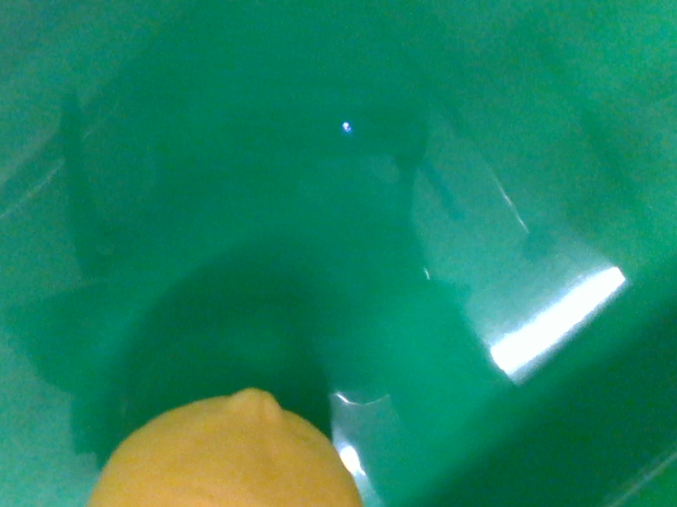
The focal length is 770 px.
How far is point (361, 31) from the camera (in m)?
0.15
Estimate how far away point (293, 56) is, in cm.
15.4
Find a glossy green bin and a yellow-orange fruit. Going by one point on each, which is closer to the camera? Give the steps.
Glossy green bin: at (282, 160), depth ≈ 15.8 cm
Yellow-orange fruit: at (221, 496), depth ≈ 12.2 cm
Comparison: 12.2 < 15.8
Closer: yellow-orange fruit
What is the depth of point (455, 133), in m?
0.16
